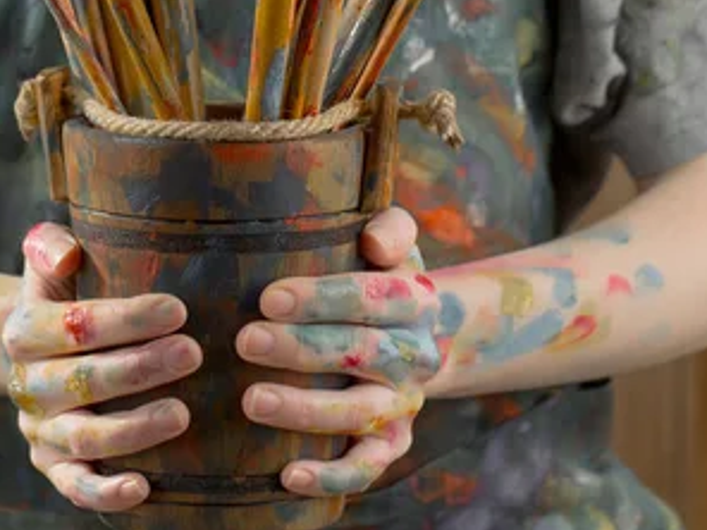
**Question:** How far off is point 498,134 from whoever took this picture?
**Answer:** approx. 57.8 inches

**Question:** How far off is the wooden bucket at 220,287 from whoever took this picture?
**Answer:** approx. 46.0 inches

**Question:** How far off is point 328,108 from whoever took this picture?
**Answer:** approx. 46.9 inches

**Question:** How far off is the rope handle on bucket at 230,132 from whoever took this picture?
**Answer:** approx. 45.4 inches

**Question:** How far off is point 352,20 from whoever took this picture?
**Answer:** approx. 47.1 inches

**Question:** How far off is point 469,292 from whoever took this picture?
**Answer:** approx. 54.0 inches

